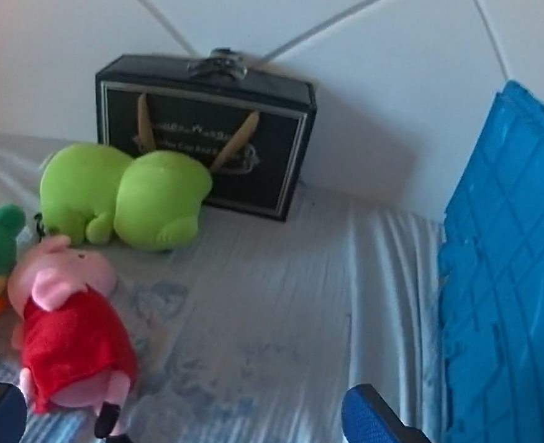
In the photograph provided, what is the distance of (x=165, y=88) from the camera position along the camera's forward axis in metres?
0.40

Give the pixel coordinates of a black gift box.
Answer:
(254, 148)

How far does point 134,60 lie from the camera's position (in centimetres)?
43.9

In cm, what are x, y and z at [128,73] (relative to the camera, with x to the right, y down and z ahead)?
(-15.3, -17.2, 39.1)

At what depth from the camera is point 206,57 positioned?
478 mm

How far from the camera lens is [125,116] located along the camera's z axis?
41.3 centimetres

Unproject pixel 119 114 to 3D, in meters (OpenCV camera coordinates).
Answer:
(-0.171, -0.129, 0.411)

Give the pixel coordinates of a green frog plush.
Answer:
[124, 200]

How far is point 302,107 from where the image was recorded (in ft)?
1.34

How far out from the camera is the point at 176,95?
15.86 inches

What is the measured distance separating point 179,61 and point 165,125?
10.3 centimetres

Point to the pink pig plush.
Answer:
(67, 321)

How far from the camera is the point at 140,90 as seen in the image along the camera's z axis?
0.40 metres

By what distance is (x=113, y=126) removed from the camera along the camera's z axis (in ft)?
1.38
